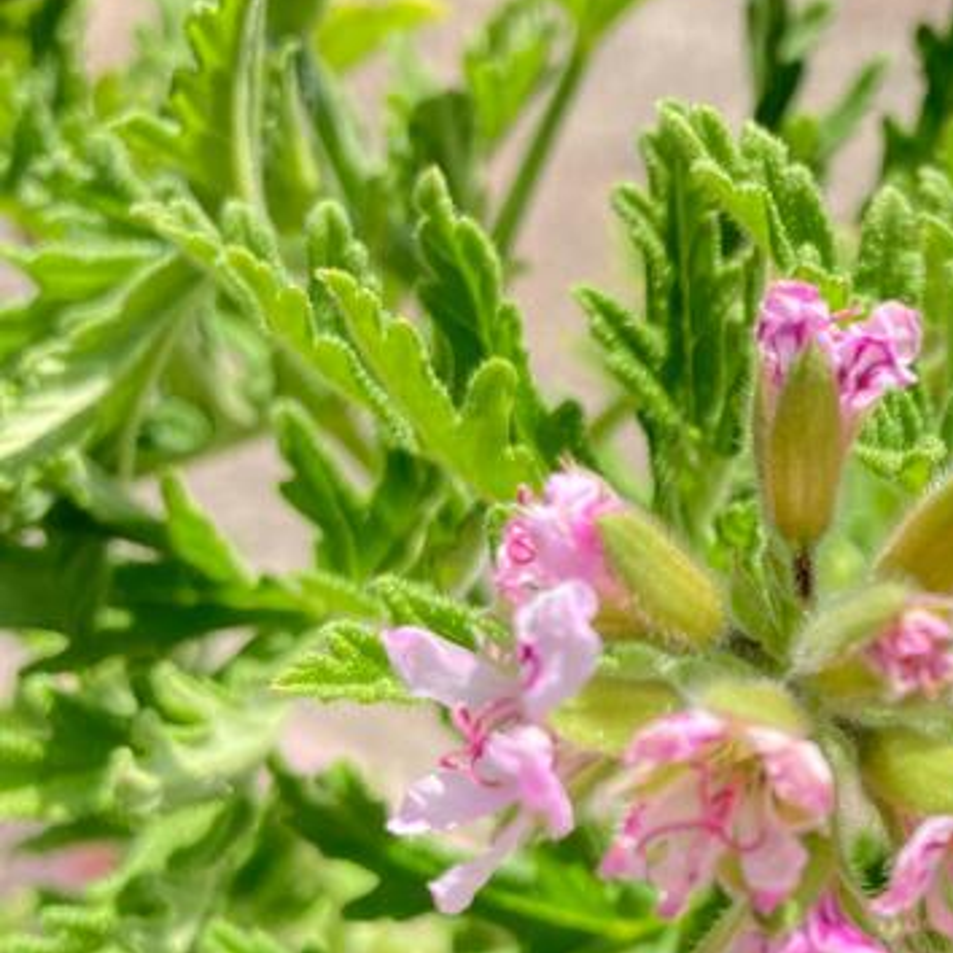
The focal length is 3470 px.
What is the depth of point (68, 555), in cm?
26.2
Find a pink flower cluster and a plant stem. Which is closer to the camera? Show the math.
Pink flower cluster: at (795, 747), depth ~ 20.9 cm
Plant stem: at (539, 149), depth ~ 27.3 cm
Compare the depths: 20.9 < 27.3
Closer: pink flower cluster
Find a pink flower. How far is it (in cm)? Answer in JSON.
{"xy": [496, 733], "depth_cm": 21.1}
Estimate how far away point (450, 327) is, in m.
0.239
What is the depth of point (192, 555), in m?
0.264
